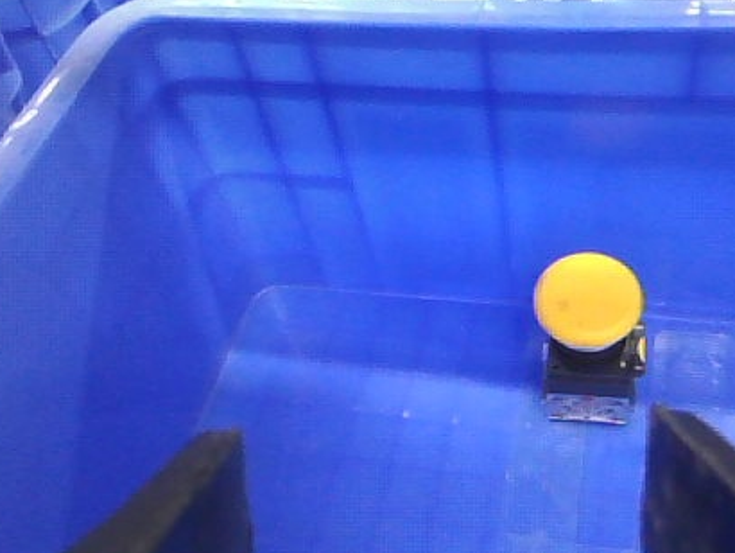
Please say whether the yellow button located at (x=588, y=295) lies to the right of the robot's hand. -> Yes
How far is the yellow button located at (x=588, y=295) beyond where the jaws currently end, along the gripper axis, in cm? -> 17.9 centimetres or so.
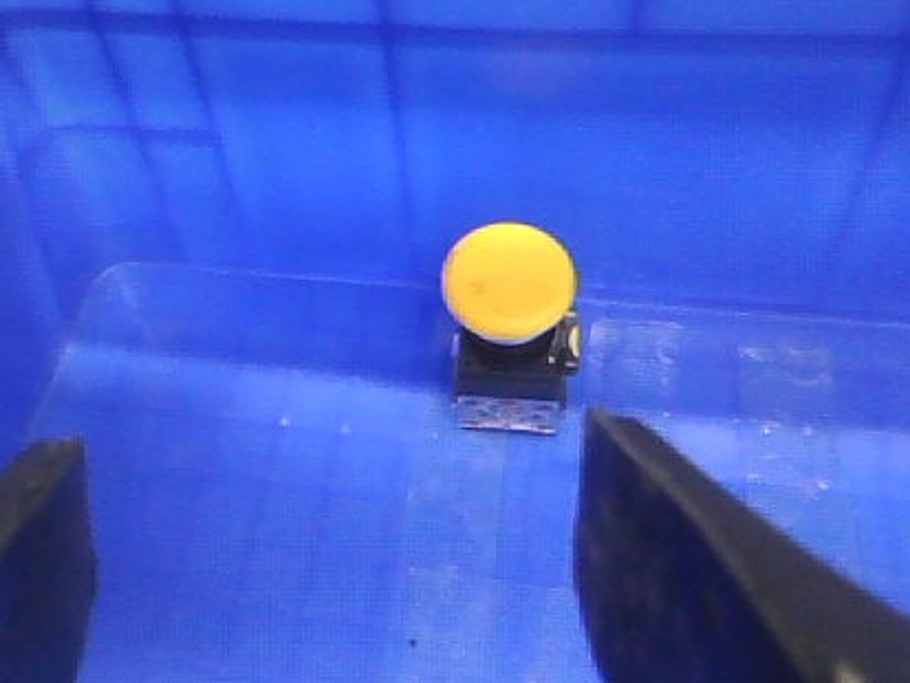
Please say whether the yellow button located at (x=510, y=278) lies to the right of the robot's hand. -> Yes
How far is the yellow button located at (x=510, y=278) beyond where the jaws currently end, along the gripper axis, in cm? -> 17.8 centimetres or so.
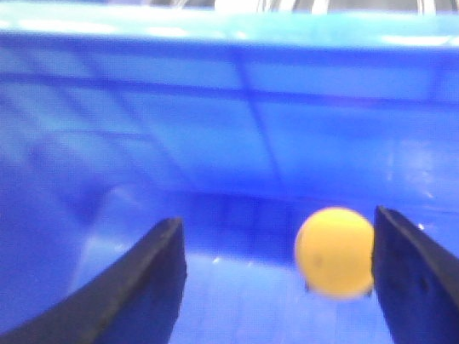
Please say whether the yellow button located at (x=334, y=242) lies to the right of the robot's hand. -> Yes
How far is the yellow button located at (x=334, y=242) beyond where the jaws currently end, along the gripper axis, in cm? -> 5.4 centimetres or so.
